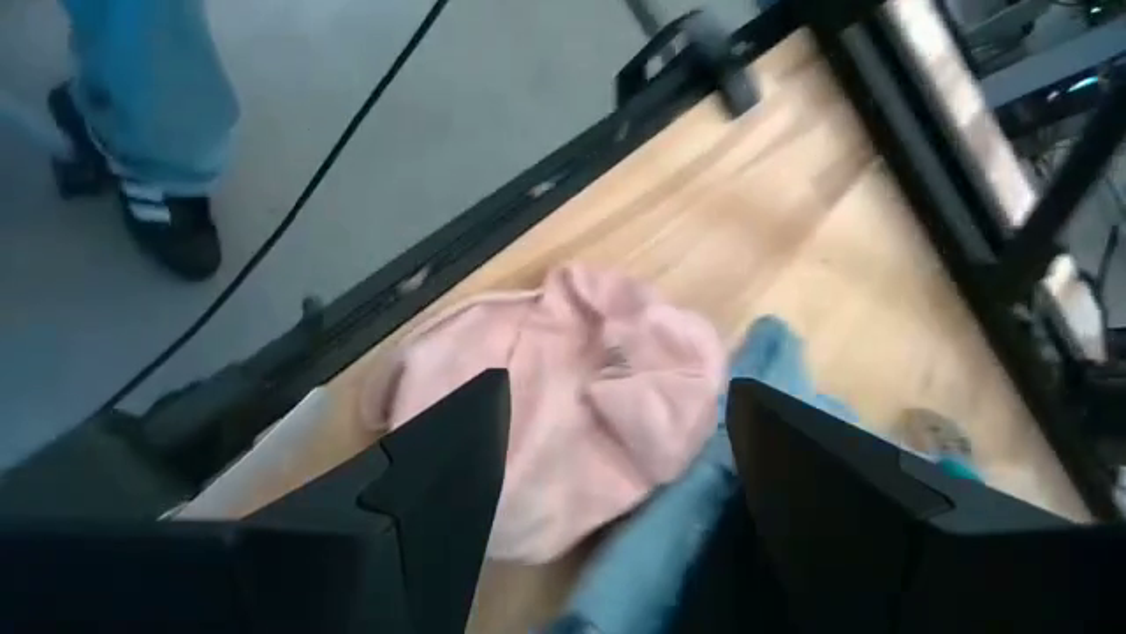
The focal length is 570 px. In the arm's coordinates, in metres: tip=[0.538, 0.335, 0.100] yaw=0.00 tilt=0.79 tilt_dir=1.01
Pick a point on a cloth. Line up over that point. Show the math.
Cloth: at (611, 358)
Going straight down, the gripper lands at: (451, 444)
Gap right in the picture: about 0.056 m
Gap up in the picture: about 0.033 m
Picture right, in the arm's axes = (cos(yaw), sin(yaw)) = (cos(0.00), sin(0.00)) = (1.000, 0.000)
Picture up, in the arm's axes = (-sin(yaw), cos(yaw)) = (0.000, 1.000)
Move = gap right * picture right + gap up * picture up = 0.056 * (1.000, 0.000) + 0.033 * (0.000, 1.000) = (0.056, 0.033) m
Target = tip + move = (0.538, 0.335) + (0.056, 0.033) = (0.594, 0.368) m
Distance to move = sqrt(0.056^2 + 0.033^2) = 0.065 m
Lined up to begin with (within 0.02 m)? 0.065 >= 0.02, so no
